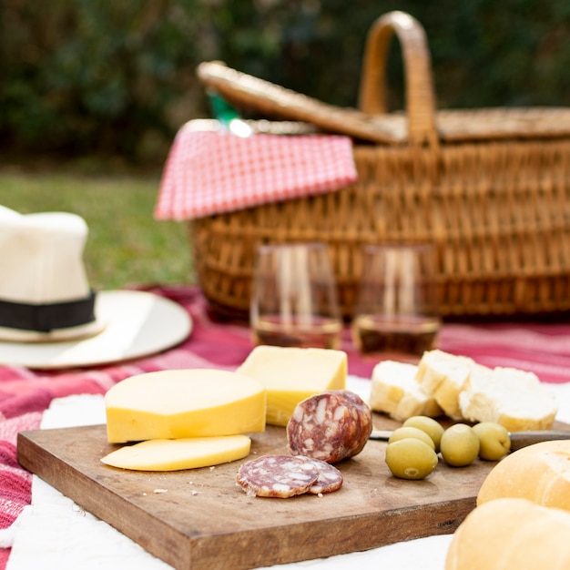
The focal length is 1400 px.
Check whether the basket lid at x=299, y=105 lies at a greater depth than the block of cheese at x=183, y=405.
Yep.

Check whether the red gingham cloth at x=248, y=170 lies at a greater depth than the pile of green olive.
Yep.

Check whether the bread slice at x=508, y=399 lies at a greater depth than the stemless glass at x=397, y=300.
Nope.

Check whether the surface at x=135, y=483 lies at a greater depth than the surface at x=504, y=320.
Nope.

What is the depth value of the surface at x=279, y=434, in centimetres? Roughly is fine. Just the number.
104

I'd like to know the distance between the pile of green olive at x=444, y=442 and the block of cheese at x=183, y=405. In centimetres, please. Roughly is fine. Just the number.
18

